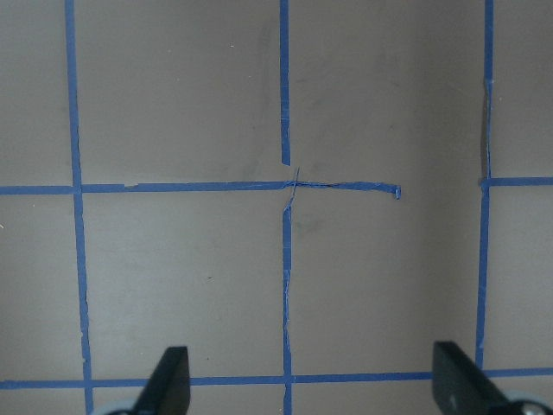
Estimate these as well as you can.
Guess how far point (x=202, y=21) is from the lens. Report lengths in mm.
452 millimeters
Guess how far point (x=82, y=290) is from the lens. Report lengths in mm.
481 millimeters
Guess how far point (x=32, y=157) is from the lens. Report lengths in mm.
464 millimeters
Guess how far point (x=95, y=118) is from the lens. Report lengths in mm.
461 millimeters
Guess how far point (x=412, y=395) is from the lens. Report lengths in mm.
502 millimeters
Guess how far point (x=84, y=351) is from the lens. Report lengths in mm.
488 millimeters
From where this photo was taken, how far away is point (x=154, y=335)? Report lengths in mm.
489 millimeters
